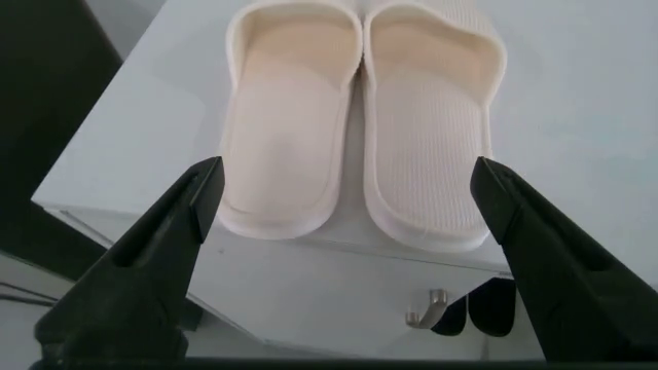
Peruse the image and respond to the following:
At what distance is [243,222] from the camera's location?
0.226 metres

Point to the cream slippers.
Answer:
(370, 113)
